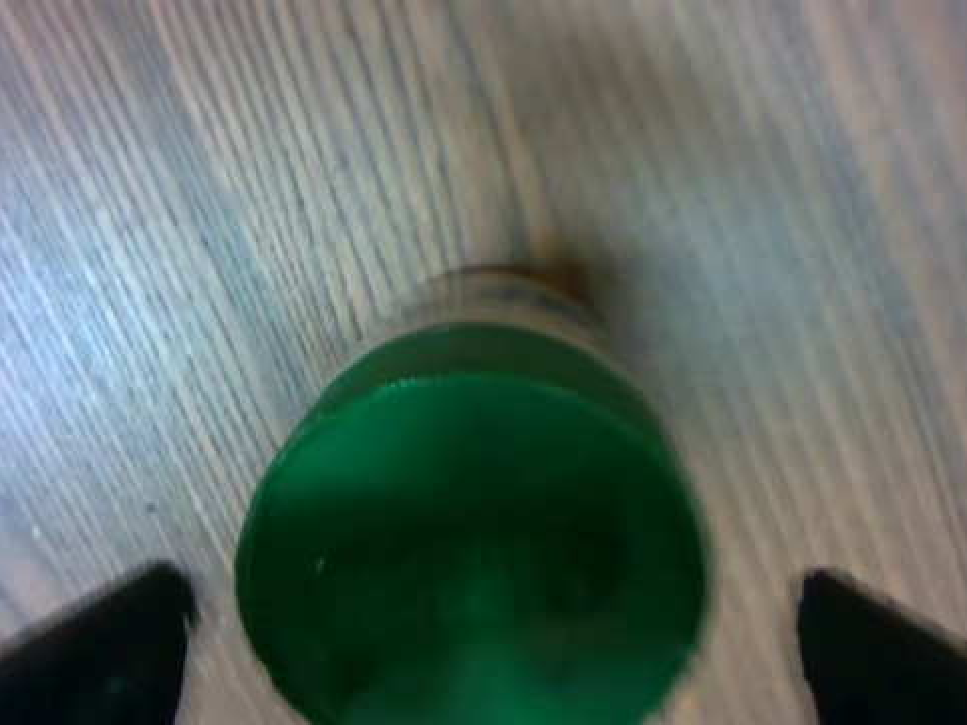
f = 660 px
How far should you strafe to line up with the green-lidded beige cylindrical tub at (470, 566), in cm?
0.5 centimeters to the left
How far back from the lens is the green-lidded beige cylindrical tub, in cm?
approximately 9.0 centimeters
From the hand camera, give the green-lidded beige cylindrical tub's vertical offset from the gripper centerline. (Unit: cm)
0.8 centimeters up
